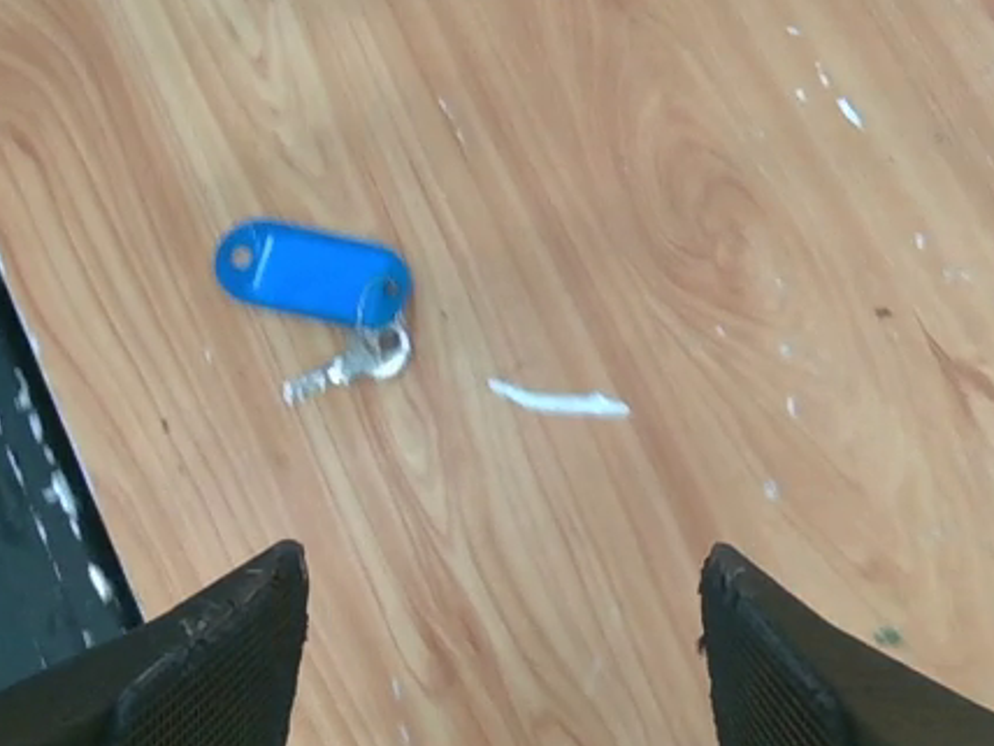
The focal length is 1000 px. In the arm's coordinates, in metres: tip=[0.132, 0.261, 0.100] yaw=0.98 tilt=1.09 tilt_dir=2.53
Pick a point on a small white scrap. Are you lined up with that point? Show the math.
Small white scrap: pixel (560, 403)
Where the gripper would land if lowered vertically: (505, 602)
Gap right in the image: about 0.013 m
Gap up in the image: about 0.047 m
Image right, in the arm's axes = (cos(yaw), sin(yaw)) = (cos(0.98), sin(0.98)) = (0.557, 0.830)
Image up, in the arm's axes = (-sin(yaw), cos(yaw)) = (-0.830, 0.557)
Move = gap right * image right + gap up * image up = 0.013 * (0.557, 0.830) + 0.047 * (-0.830, 0.557) = (-0.032, 0.037) m
New position = tip + move = (0.132, 0.261) + (-0.032, 0.037) = (0.100, 0.298) m
Length of the move = sqrt((-0.032)^2 + 0.037^2) = 0.049 m
Lined up (within 0.02 m)? 0.049 >= 0.02, so no
